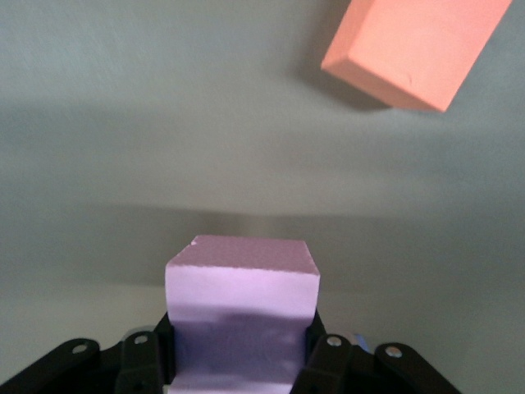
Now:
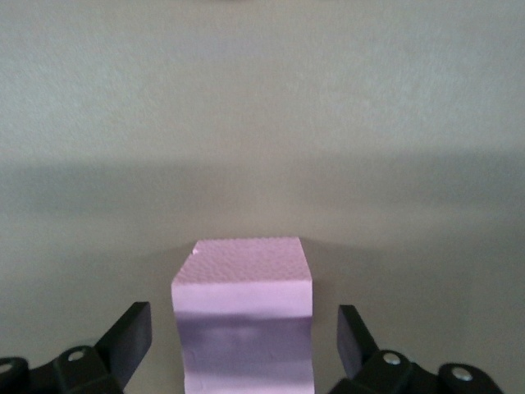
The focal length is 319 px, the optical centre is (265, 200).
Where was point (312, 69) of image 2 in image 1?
[408, 165]
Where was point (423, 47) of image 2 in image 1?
[484, 158]
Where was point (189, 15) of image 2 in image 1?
[330, 120]
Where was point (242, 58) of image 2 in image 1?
[361, 154]
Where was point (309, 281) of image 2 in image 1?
moved
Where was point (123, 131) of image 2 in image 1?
[266, 195]
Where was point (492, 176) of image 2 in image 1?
[510, 244]
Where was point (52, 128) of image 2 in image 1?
[212, 189]
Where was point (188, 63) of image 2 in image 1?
[322, 153]
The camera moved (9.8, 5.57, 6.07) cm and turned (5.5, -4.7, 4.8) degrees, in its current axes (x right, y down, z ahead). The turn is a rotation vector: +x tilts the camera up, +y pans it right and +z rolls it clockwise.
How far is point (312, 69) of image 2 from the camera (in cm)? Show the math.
Match in image 1: (408, 165)
Lens distortion: small
Without the rotation = (408, 165) rotated by (-5.5, 4.7, -4.8) degrees = (437, 182)
Parallax in x = 437 - 312 = 125 px
Pixels from centre = 437 - 265 = 172 px
Depth = (focal length * move right - pixels from centre * move ahead) / parallax = (319 * 9.8 - 172 * 6.07) / 125 = (3126.2 - 1044.04) / 125 = 2082.16 / 125 = 16.7 cm
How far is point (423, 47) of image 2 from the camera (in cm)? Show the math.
Match in image 1: (484, 158)
Lens distortion: small
Without the rotation = (484, 158) rotated by (-5.5, 4.7, -4.8) degrees = (519, 167)
Parallax in y = 167 - 47 = 120 px
Pixels from centre = 167 - 200 = -33 px
Depth = (focal length * move down - pixels from centre * move ahead) / parallax = (319 * 5.57 - (-33) * 6.07) / 120 = (1776.83 - (-200.31)) / 120 = 1977.14 / 120 = 16.5 cm
